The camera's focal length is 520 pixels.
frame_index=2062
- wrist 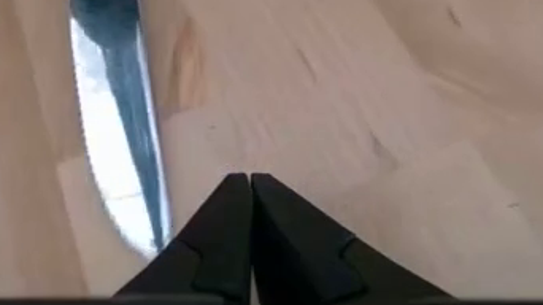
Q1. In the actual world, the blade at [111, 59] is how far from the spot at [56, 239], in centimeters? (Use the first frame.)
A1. 4.8

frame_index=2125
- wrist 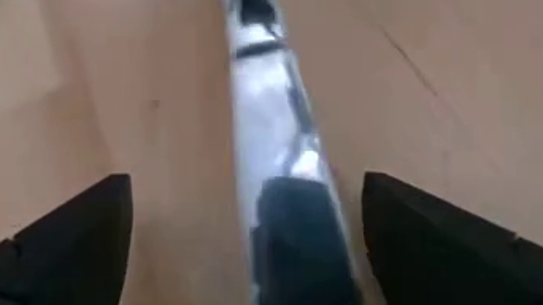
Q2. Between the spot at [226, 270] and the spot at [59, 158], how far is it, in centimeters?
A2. 5.2

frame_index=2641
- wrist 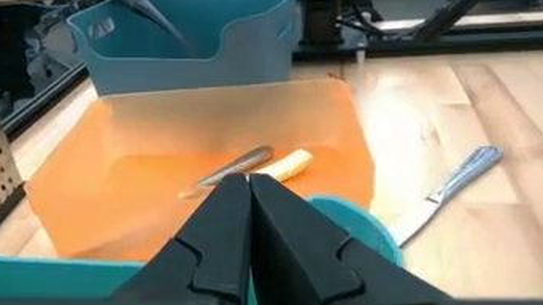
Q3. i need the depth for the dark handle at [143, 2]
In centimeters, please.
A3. 65.1

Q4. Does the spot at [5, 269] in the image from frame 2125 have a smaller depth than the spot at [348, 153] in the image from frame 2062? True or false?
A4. True.

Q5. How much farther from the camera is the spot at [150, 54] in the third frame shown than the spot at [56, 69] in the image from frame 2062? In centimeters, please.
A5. 53.1

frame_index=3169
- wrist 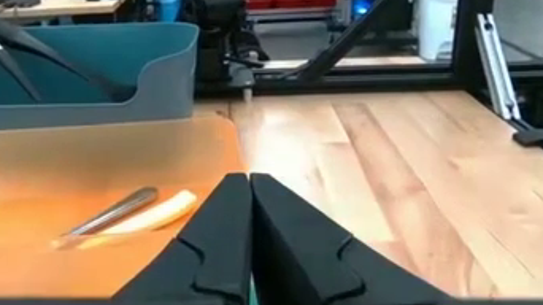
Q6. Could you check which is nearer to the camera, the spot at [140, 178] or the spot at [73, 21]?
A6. spot at [140, 178]

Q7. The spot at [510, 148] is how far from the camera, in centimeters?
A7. 59.3

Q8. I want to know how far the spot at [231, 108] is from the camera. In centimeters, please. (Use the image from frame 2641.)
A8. 51.7

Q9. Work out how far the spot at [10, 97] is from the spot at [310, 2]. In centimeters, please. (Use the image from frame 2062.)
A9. 8.8

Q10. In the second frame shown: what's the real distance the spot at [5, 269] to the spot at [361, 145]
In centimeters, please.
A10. 8.4

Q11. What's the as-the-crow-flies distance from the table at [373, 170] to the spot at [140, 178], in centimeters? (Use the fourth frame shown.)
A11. 23.4

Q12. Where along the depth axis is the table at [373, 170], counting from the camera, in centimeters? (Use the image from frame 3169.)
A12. 54.1

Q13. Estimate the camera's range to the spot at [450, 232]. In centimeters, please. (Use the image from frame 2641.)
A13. 40.3

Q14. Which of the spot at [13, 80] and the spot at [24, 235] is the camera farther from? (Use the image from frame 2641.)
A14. spot at [13, 80]

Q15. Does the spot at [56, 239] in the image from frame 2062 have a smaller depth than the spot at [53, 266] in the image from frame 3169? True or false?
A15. True.

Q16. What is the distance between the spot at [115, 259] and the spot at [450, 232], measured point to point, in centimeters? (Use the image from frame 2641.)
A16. 25.0

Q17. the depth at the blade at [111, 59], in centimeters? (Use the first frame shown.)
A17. 13.2

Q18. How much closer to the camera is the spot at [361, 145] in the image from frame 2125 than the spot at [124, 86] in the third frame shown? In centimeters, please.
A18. 43.6

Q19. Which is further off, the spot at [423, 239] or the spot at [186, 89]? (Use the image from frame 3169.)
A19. spot at [186, 89]

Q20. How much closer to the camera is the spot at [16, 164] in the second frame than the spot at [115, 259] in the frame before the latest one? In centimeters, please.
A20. 25.8

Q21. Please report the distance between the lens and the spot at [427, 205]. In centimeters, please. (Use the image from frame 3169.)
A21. 48.3

